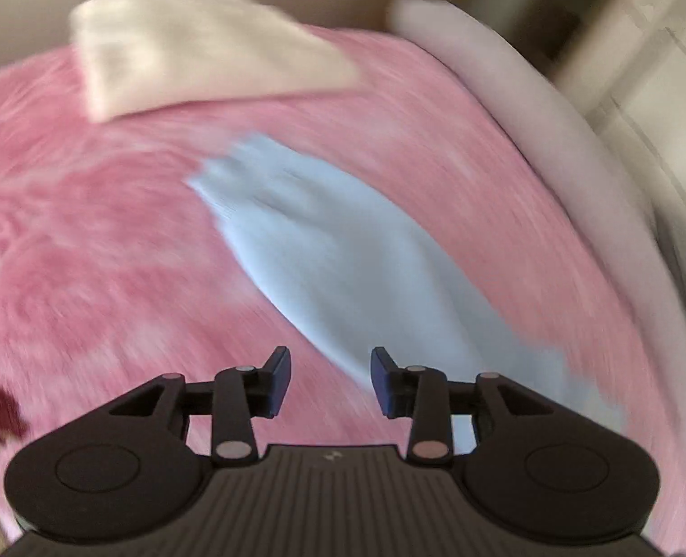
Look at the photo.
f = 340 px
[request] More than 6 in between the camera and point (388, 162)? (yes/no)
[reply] Yes
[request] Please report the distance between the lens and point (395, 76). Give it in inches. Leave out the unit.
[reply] 18.0
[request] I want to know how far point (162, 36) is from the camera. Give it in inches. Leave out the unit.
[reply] 8.7
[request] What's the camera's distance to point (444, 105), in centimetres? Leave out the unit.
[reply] 47.6
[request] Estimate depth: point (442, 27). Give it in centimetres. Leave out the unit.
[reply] 55.1
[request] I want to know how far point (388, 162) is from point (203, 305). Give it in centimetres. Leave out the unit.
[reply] 24.4
